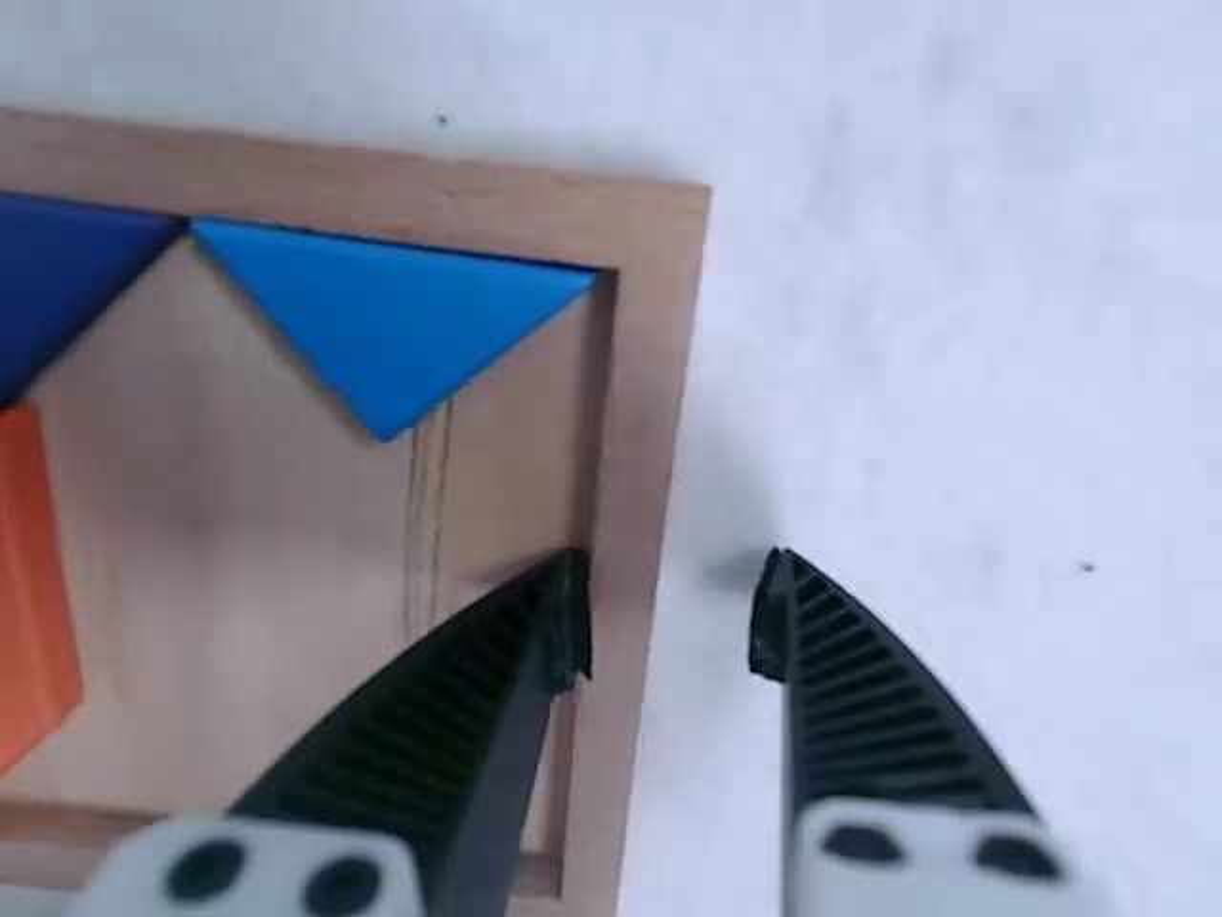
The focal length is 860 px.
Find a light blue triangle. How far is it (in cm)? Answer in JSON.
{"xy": [396, 323], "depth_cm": 10.3}
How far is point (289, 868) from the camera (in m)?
0.070
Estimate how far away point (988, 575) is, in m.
0.122
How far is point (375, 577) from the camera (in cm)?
12.3
